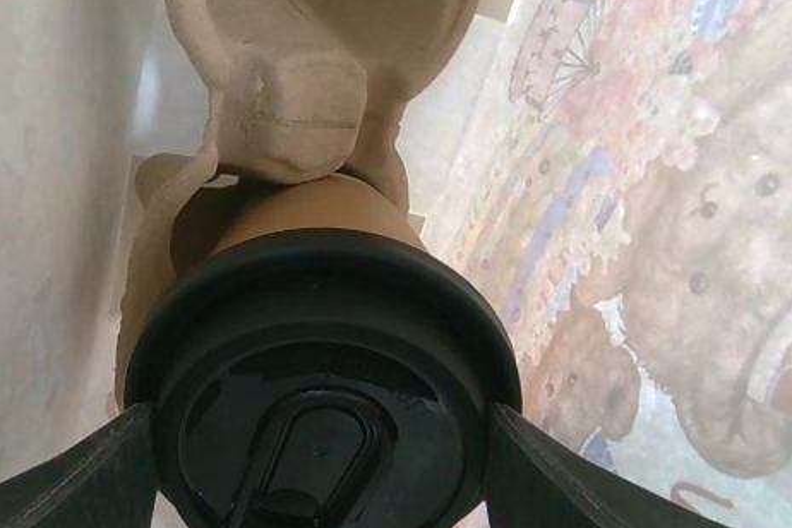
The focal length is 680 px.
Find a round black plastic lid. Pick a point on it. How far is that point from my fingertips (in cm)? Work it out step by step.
Where the fingertips would meet: at (321, 416), depth ≈ 14.9 cm
Round black plastic lid: at (324, 374), depth ≈ 13.1 cm
Ahead = object depth - fingertip depth = 13.1 - 14.9 = -1.8 cm
Right of the fingertips ≈ 0.1 cm
Down from the fingertips ≈ -1.0 cm
Distance = √(ahead² + right² + down²) = √((-1.8)² + 0.1² + (-1.0)²) = 2.1 cm
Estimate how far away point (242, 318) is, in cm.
12.8
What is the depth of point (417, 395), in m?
0.133
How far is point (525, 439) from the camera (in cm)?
12.0
